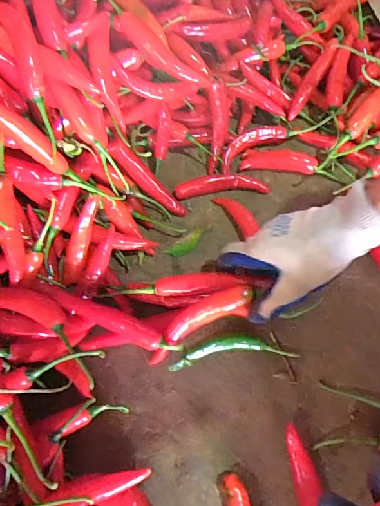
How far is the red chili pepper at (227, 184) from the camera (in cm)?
46.4
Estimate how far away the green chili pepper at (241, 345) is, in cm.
37.5
